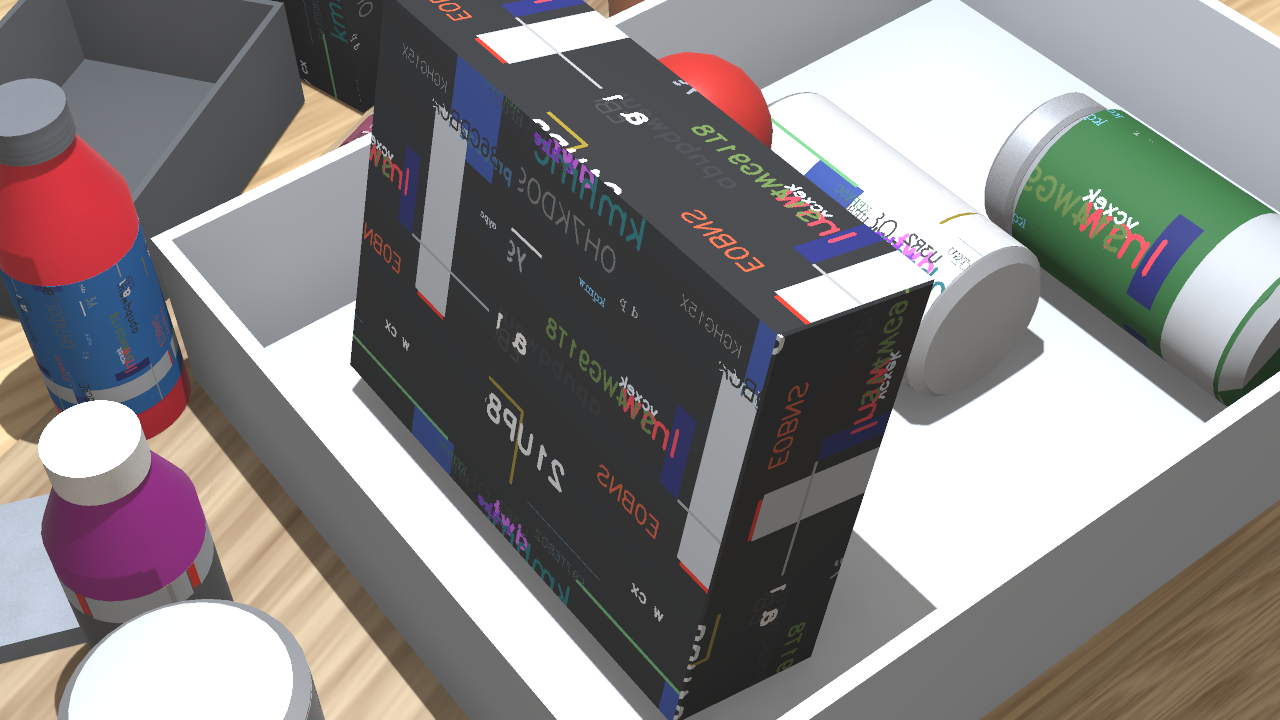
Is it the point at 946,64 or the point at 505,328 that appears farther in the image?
the point at 946,64

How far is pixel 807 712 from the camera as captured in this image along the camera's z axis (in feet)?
1.72

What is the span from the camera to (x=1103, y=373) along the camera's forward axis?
0.70 metres

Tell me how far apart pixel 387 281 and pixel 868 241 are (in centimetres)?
19.9

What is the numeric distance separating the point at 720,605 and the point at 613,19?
28.5 cm

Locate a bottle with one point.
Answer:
(121, 521)

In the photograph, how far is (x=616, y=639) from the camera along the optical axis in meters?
0.60

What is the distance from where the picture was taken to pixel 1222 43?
74.4 centimetres

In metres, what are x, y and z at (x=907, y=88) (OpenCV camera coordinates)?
(0.119, -0.121, 0.825)

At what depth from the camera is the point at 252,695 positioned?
481 mm

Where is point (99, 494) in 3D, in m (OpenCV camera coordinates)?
(-0.158, 0.039, 0.543)

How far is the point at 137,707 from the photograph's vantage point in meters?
0.48

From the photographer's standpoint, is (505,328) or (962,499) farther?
(962,499)

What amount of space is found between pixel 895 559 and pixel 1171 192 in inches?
6.65

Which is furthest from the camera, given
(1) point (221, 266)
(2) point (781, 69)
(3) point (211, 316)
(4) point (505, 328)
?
(2) point (781, 69)

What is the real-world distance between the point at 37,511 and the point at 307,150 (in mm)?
221

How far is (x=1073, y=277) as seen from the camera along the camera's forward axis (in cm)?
70.2

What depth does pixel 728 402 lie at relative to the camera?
0.52 m
